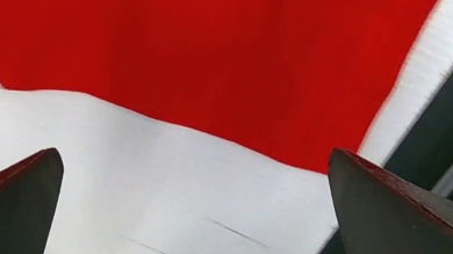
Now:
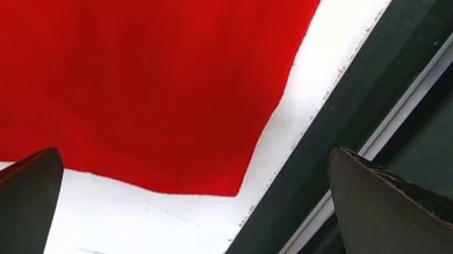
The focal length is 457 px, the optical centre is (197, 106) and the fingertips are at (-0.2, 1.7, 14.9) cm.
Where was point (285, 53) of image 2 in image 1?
[396, 52]
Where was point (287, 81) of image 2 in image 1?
[398, 77]
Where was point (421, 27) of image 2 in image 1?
out of view
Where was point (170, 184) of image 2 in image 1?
[291, 157]
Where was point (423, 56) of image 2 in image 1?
out of view
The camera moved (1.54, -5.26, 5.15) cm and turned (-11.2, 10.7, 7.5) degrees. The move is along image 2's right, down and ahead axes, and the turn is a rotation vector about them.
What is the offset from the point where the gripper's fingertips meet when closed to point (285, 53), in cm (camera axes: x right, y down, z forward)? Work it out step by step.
In image 1: (396, 52)
Lens distortion: small
Without the rotation = (396, 52) rotated by (11.2, -10.7, -7.5) degrees = (294, -56)
Shift in y = -56 - 53 = -109 px
Pixels from centre = -56 - 106 = -162 px
Depth = (focal length × move down - pixels from centre × move ahead) / shift = (457 × (-5.26) - (-162) × 5.15) / (-109) = (-2403.82 - (-834.3)) / (-109) = -1569.52 / (-109) = 14.4 cm
Right of the camera = (x - centre x) × depth / focal length = (285 - 197) × 14.4 / 457 = 2.8 cm
Down from the camera = (y - centre y) × depth / focal length = (53 - 106) × 14.4 / 457 = -1.7 cm
From the fingertips = (right, down, depth) - fingertips = (2.8, -1.7, 14.4) - (-0.2, 1.7, 14.9) = (3.0, -3.4, -0.5) cm
Would the fingertips close on that exact spot? no
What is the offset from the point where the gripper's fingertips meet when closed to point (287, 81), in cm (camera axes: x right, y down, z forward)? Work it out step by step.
In image 1: (398, 77)
Lens distortion: small
Without the rotation = (398, 77) rotated by (11.2, -10.7, -7.5) degrees = (297, -31)
Shift in y = -31 - 81 = -112 px
Pixels from centre = -31 - 106 = -137 px
Depth = (focal length × move down - pixels from centre × move ahead) / shift = (457 × (-5.26) - (-137) × 5.15) / (-112) = (-2403.82 - (-705.55)) / (-112) = -1698.27 / (-112) = 15.2 cm
Right of the camera = (x - centre x) × depth / focal length = (287 - 197) × 15.2 / 457 = 3.0 cm
Down from the camera = (y - centre y) × depth / focal length = (81 - 106) × 15.2 / 457 = -0.8 cm
From the fingertips = (right, down, depth) - fingertips = (3.0, -0.8, 15.2) - (-0.2, 1.7, 14.9) = (3.2, -2.5, 0.3) cm
Would the fingertips close on that exact spot? no
